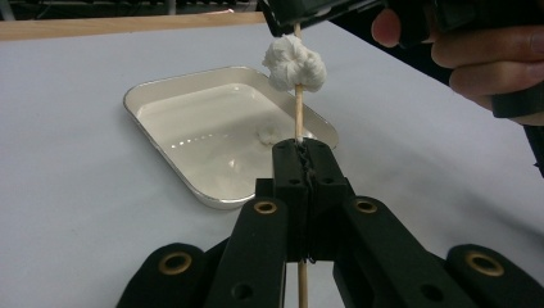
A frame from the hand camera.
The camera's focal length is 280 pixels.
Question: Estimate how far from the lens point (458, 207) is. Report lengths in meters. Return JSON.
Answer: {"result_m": 0.255}

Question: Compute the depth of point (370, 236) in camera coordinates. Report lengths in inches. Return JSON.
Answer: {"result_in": 2.5}

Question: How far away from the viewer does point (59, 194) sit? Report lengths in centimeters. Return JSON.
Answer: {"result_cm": 17.6}

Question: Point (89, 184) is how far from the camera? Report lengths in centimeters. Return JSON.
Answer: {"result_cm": 18.6}

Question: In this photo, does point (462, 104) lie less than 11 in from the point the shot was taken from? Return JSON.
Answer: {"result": false}

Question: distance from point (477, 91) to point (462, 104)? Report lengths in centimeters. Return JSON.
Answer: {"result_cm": 32.5}

